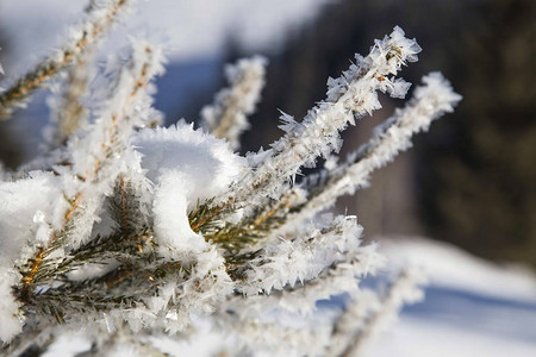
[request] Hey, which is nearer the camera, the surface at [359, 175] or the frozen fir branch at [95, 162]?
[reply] frozen fir branch at [95, 162]
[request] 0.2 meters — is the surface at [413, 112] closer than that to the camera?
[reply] No.
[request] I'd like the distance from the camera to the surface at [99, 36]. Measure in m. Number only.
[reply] 0.398
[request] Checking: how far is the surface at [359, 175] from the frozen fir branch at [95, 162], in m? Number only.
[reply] 0.162
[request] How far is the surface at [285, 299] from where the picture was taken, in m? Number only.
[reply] 0.390
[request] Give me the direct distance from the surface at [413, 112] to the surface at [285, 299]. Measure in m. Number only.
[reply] 0.113
